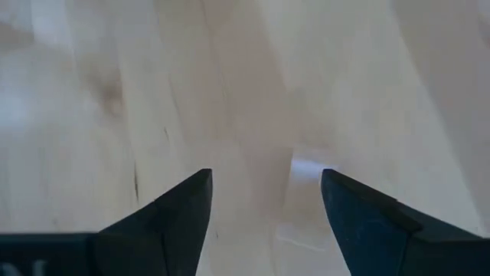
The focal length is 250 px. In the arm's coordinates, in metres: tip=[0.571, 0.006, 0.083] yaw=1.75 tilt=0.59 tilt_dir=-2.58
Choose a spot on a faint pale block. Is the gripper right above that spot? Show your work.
Faint pale block: pixel (301, 201)
Spot straight below the gripper: (285, 181)
Error right in the picture ≈ 0.011 m
Error up in the picture ≈ -0.014 m
Picture right, in the arm's axes = (cos(yaw), sin(yaw)) = (cos(1.75), sin(1.75)) = (-0.178, 0.984)
Picture up, in the arm's axes = (-sin(yaw), cos(yaw)) = (-0.984, -0.178)
Move = error right × picture right + error up × picture up = 0.011 × (-0.178, 0.984) + (-0.014) × (-0.984, -0.178) = (0.012, 0.013) m
Goal = tip + move = (0.571, 0.006) + (0.012, 0.013) = (0.583, 0.019) m
Length of the move = √(0.012² + 0.013²) = 0.018 m
Lined up (within 0.02 m)? 0.018 < 0.02, so yes
